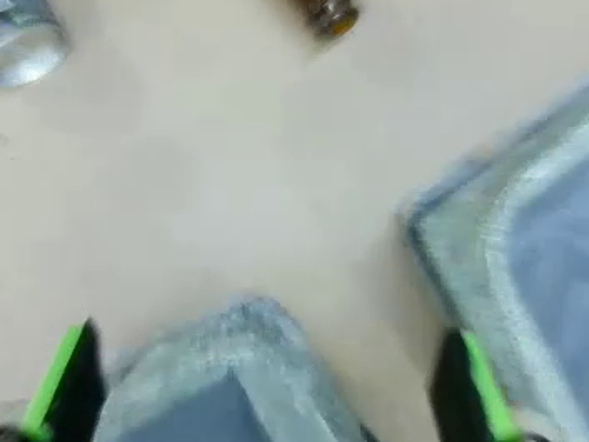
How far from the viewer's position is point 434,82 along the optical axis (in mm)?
306

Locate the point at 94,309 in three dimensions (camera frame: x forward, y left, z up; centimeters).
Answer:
(30.4, 10.5, -4.7)

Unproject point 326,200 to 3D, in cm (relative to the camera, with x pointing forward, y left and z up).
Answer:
(30.5, -1.6, 1.0)

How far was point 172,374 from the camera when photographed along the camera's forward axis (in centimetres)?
19.8

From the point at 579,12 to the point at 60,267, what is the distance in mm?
322

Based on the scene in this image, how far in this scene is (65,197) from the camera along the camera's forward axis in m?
0.31

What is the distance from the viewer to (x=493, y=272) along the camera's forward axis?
0.617 ft

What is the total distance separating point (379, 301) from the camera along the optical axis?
30.3cm

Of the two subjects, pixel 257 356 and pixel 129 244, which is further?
pixel 129 244

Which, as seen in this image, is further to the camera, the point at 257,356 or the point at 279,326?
the point at 279,326

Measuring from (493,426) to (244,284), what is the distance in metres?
0.21

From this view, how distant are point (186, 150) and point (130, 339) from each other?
103 mm

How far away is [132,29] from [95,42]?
22 millimetres

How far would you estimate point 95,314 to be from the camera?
30.4cm

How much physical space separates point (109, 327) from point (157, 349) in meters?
0.03

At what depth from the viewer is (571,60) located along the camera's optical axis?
0.30 metres

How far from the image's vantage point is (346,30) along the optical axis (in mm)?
307

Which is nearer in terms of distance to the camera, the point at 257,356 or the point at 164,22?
the point at 257,356

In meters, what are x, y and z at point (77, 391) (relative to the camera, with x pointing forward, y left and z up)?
(0.119, 0.045, -0.037)

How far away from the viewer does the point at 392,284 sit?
303mm

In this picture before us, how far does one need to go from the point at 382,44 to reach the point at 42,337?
241mm
